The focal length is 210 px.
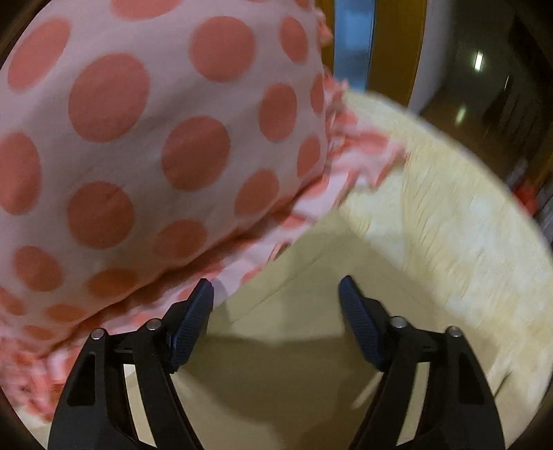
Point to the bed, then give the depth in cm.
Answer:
(449, 215), 13.9 cm

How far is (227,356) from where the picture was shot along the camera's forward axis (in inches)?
3.67

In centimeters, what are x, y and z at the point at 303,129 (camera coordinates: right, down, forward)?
(1.5, -5.5, 11.2)

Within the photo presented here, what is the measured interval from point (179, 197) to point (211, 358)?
82 mm

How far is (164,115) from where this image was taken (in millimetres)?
60

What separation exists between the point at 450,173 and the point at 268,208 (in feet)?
0.66

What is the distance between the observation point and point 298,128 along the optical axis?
0.11 metres

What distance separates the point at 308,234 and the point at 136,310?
121 mm

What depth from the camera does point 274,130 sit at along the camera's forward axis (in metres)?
0.10

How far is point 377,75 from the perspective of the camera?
1023 mm

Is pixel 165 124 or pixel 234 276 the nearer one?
pixel 165 124

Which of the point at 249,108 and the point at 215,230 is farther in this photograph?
the point at 215,230

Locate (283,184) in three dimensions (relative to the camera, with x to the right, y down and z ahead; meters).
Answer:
(0.004, -0.024, 0.122)

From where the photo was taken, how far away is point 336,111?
7.61 inches

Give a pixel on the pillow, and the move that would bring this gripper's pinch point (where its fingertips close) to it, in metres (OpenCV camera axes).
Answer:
(156,121), offset (-0.043, -0.073, -0.070)

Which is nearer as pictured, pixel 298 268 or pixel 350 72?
pixel 298 268

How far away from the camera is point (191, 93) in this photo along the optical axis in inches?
2.46

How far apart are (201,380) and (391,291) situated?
0.12 m

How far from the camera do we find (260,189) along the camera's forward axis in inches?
4.39
